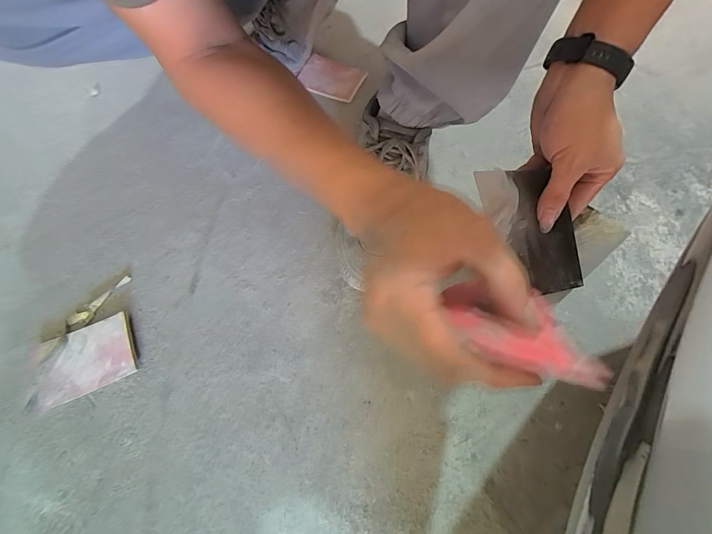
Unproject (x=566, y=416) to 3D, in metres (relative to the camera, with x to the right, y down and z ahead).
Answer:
(0.233, 0.166, 0.363)

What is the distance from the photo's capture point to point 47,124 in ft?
1.700

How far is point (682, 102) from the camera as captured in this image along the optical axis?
0.540 meters

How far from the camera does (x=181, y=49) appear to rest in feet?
0.873

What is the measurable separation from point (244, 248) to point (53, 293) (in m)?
0.230

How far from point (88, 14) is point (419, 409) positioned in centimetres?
48.1

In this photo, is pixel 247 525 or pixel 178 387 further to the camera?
pixel 178 387

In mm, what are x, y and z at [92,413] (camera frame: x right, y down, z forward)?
(-283, 158, 353)

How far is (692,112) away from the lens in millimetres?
531

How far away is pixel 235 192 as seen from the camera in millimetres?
467

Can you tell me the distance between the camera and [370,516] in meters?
0.326

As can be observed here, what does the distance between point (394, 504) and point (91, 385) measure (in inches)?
13.60

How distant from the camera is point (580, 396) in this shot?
370mm

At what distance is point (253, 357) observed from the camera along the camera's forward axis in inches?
14.99

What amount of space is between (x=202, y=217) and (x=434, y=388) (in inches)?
14.65

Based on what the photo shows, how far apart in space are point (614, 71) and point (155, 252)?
1.694 feet

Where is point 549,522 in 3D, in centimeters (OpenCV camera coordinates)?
(19.1, 25.2, 32.4)

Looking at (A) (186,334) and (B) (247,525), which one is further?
(A) (186,334)

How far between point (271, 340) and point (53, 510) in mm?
253

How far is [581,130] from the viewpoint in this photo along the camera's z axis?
0.265m

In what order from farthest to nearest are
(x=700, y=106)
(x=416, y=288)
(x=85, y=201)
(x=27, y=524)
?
1. (x=700, y=106)
2. (x=85, y=201)
3. (x=27, y=524)
4. (x=416, y=288)

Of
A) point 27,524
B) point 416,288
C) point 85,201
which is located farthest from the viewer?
point 85,201

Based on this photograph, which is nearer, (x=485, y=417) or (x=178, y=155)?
(x=485, y=417)
